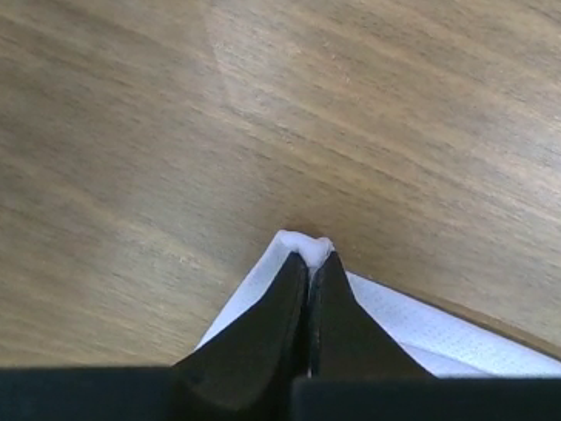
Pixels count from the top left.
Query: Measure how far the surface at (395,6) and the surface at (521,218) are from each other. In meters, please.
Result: 0.060
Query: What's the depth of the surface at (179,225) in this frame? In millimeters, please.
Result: 155
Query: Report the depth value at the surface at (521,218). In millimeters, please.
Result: 145
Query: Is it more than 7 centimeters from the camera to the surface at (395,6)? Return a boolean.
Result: True
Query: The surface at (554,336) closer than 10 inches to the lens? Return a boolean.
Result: True
